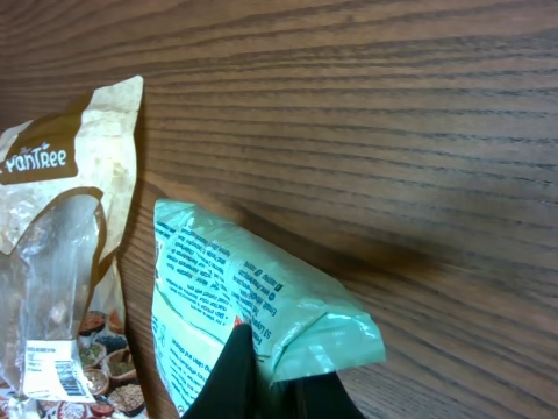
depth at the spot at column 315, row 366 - 7 cm
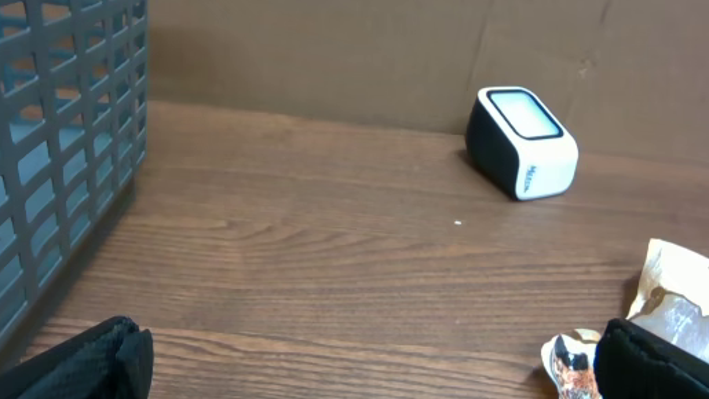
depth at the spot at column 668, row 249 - 35 cm
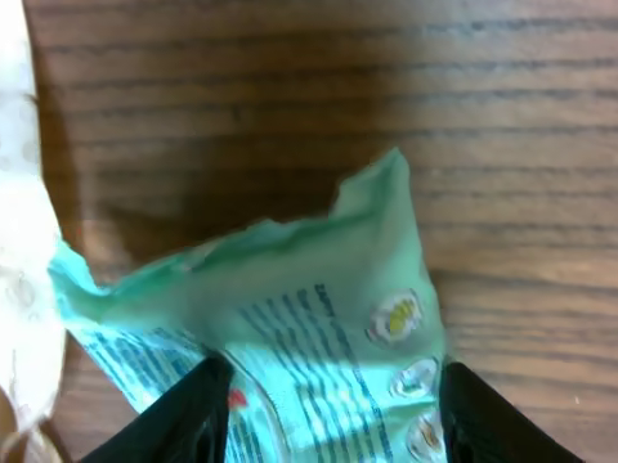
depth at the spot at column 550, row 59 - 8 cm
